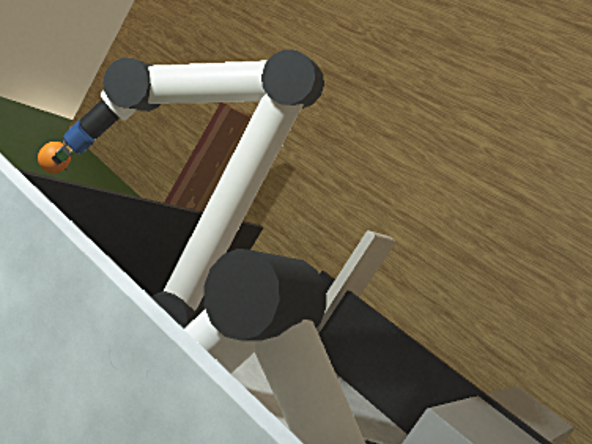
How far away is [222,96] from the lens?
147.8 cm

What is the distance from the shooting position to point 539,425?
218.4cm

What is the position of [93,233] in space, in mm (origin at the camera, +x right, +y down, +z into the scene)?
(-537, 31, 1869)

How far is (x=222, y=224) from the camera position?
1.47m

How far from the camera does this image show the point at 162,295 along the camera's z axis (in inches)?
58.57

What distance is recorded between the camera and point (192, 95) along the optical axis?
1.49m

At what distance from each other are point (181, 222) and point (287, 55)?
2.839 ft

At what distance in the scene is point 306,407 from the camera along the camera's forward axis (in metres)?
0.78

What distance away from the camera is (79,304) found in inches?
16.72

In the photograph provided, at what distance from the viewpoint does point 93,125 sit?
5.047ft

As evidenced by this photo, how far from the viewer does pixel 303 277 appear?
2.537 feet

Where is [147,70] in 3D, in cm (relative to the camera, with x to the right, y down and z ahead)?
(-31.5, -32.2, 150.1)

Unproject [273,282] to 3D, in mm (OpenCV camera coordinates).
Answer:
(-24, 60, 724)

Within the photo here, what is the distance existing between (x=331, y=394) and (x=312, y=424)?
1.49 inches
